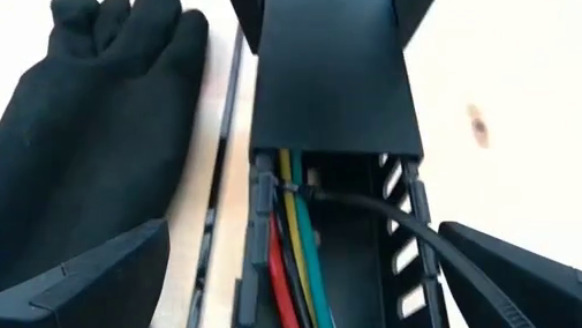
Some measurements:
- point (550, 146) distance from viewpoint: 177 mm
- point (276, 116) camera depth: 112 mm
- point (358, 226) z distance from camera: 136 mm
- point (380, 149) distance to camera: 109 mm
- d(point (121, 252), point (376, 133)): 75 mm
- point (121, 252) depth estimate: 79 mm
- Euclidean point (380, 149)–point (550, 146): 117 mm
